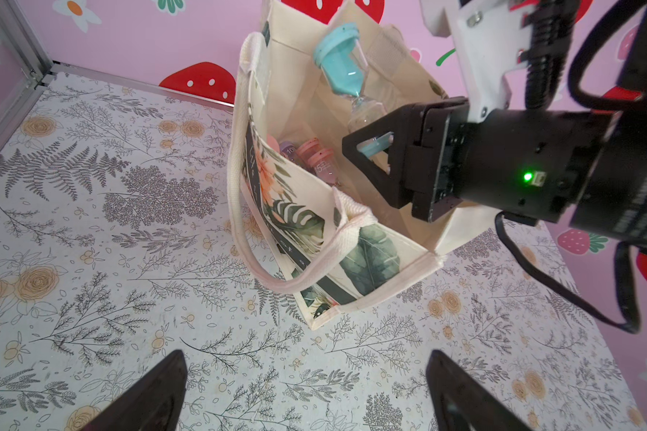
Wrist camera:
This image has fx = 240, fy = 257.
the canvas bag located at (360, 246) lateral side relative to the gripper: right
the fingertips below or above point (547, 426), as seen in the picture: above
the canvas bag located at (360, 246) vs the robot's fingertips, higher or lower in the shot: higher
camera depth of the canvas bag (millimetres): 159
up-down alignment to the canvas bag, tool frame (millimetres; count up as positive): +2
